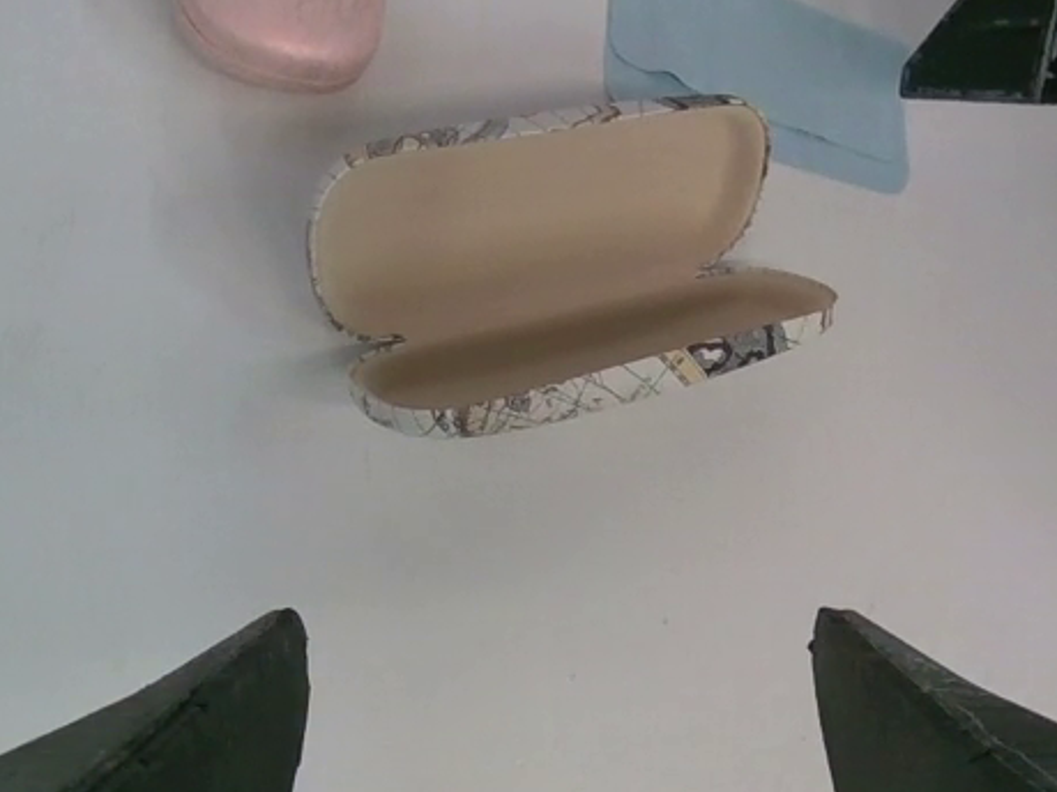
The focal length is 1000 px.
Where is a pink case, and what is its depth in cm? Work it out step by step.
Location: (277, 14)
Edges: (183, 25), (381, 25)
Span in pixels = 381 − 183 = 198 px
Physical span ≈ 5.7 cm
Depth = focal length × physical span ÷ span in pixels = 1000 × 5.7 ÷ 198 = 28.8 cm
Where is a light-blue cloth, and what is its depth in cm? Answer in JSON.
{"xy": [705, 33], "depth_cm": 38.5}
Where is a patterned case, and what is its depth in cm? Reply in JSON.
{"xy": [698, 362], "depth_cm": 28.8}
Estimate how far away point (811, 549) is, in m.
0.352
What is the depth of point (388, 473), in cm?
29.9
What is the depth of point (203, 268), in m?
0.290
